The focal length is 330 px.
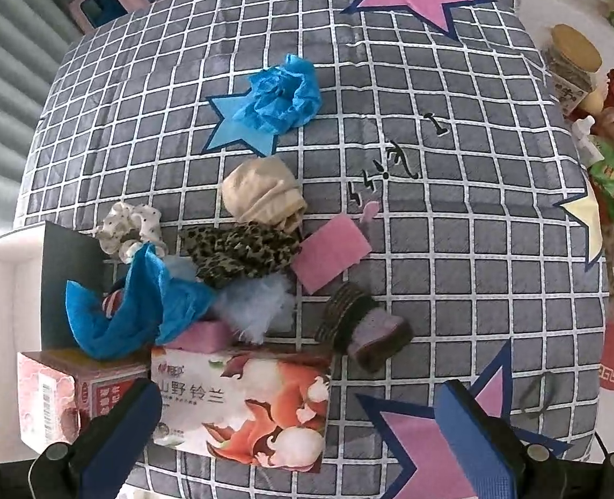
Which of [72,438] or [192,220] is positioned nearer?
[72,438]

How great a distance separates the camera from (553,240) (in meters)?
0.286

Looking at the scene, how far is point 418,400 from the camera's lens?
0.275 m

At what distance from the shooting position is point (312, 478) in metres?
0.260

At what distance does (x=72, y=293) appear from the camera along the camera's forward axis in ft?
0.739

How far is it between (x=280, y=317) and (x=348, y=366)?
7.8cm

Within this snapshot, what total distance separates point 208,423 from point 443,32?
1.749 ft

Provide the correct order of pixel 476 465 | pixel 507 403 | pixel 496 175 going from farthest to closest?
pixel 496 175, pixel 507 403, pixel 476 465

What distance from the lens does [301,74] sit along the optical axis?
29.0 cm

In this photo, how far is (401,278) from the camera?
0.302m

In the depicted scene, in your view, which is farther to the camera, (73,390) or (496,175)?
(496,175)

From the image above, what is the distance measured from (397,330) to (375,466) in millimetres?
141

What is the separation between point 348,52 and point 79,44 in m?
0.529

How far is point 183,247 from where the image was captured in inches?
12.12

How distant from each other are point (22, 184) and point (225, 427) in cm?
51.9

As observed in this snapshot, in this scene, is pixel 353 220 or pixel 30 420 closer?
pixel 30 420

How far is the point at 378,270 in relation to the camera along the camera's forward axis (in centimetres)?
30.6

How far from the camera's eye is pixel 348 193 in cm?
32.3

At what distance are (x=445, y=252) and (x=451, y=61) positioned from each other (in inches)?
9.96

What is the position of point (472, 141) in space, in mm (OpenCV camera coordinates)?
(182, -124, 321)

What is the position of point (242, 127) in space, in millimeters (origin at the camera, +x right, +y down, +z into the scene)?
(-72, -141, 355)

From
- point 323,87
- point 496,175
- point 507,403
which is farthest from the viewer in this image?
point 323,87

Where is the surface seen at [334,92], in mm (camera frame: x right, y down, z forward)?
(32, -182, 350)
